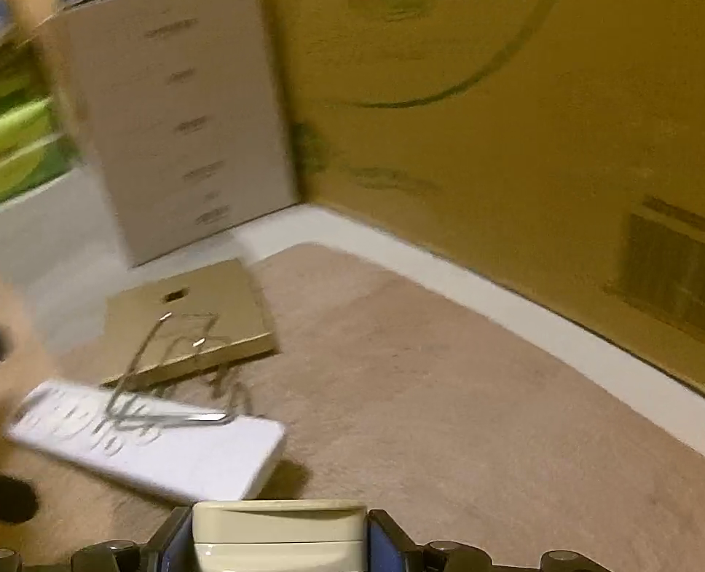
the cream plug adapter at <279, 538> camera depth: 0.114 m
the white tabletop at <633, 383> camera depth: 0.225 m
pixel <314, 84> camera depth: 0.341 m
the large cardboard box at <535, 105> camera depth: 0.229 m
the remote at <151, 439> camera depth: 0.186 m
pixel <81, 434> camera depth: 0.200 m
